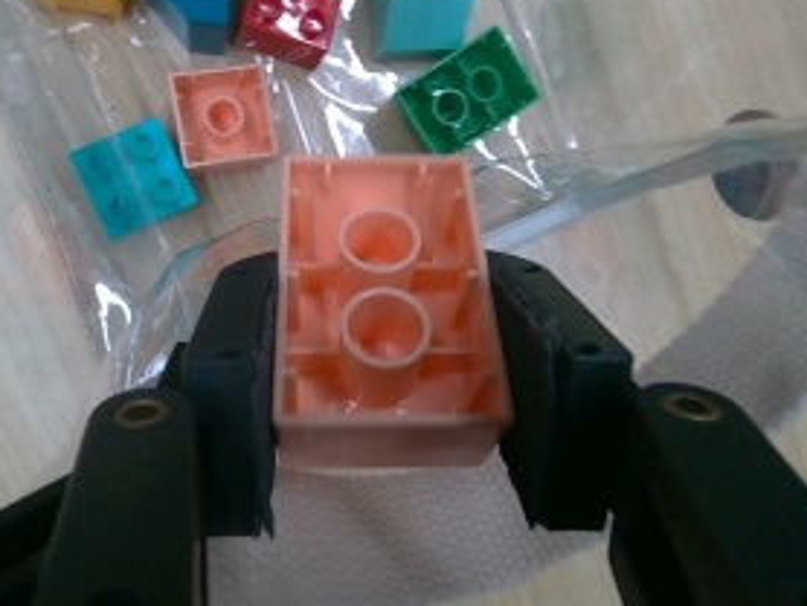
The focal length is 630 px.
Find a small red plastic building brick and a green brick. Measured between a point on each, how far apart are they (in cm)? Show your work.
Small red plastic building brick: pixel (291, 7), depth ~ 21.8 cm
Green brick: pixel (474, 91), depth ~ 23.2 cm
Difference across the image ~ 7.1 cm
Depth difference = 23.2 - 21.8 = 1.4 cm
Total distance = sqrt(difference across the image**2 + depth difference**2) = sqrt(7.1**2 + 1.4**2) = 7.2 cm
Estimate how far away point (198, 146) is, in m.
0.21
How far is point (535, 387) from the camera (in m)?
0.07
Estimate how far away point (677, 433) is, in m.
0.06
